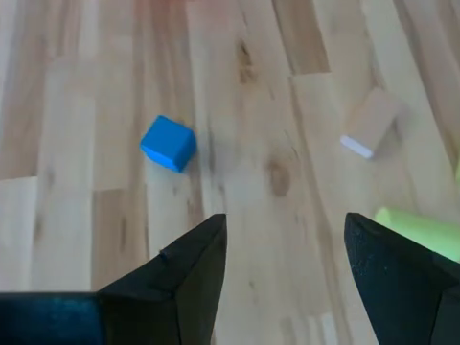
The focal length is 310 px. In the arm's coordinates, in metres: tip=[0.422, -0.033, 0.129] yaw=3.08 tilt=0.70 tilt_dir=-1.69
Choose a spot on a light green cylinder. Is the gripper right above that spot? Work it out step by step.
Light green cylinder: pixel (442, 236)
Spot straight below the gripper: (268, 262)
Error right in the picture ≈ 0.131 m
Error up in the picture ≈ 0.017 m
Picture right, in the arm's axes = (cos(yaw), sin(yaw)) = (cos(3.08), sin(3.08)) = (-0.998, 0.062)
Picture up, in the arm's axes = (-sin(yaw), cos(yaw)) = (-0.062, -0.998)
Move = error right * picture right + error up * picture up = 0.131 * (-0.998, 0.062) + 0.017 * (-0.062, -0.998) = (-0.132, -0.009) m
Target = tip + move = (0.422, -0.033) + (-0.132, -0.009) = (0.290, -0.042) m
Distance to move = sqrt((-0.132)^2 + (-0.009)^2) = 0.132 m
Lined up (within 0.02 m)? 0.132 >= 0.02, so no
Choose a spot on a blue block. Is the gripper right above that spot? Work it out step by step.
Blue block: pixel (169, 140)
Spot straight below the gripper: (268, 262)
Error right in the picture ≈ -0.077 m
Error up in the picture ≈ 0.087 m
Picture right, in the arm's axes = (cos(yaw), sin(yaw)) = (cos(3.08), sin(3.08)) = (-0.998, 0.062)
Picture up, in the arm's axes = (-sin(yaw), cos(yaw)) = (-0.062, -0.998)
Move = error right * picture right + error up * picture up = -0.077 * (-0.998, 0.062) + 0.087 * (-0.062, -0.998) = (0.071, -0.092) m
Target = tip + move = (0.422, -0.033) + (0.071, -0.092) = (0.493, -0.125) m
Distance to move = sqrt(0.071^2 + (-0.092)^2) = 0.116 m
Lined up (within 0.02 m)? 0.116 >= 0.02, so no
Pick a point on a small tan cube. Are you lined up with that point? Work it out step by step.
Small tan cube: pixel (373, 116)
Spot straight below the gripper: (268, 262)
Error right in the picture ≈ 0.093 m
Error up in the picture ≈ 0.123 m
Picture right, in the arm's axes = (cos(yaw), sin(yaw)) = (cos(3.08), sin(3.08)) = (-0.998, 0.062)
Picture up, in the arm's axes = (-sin(yaw), cos(yaw)) = (-0.062, -0.998)
Move = error right * picture right + error up * picture up = 0.093 * (-0.998, 0.062) + 0.123 * (-0.062, -0.998) = (-0.100, -0.117) m
Target = tip + move = (0.422, -0.033) + (-0.100, -0.117) = (0.322, -0.150) m
Distance to move = sqrt((-0.100)^2 + (-0.117)^2) = 0.154 m
Lined up (within 0.02 m)? 0.154 >= 0.02, so no
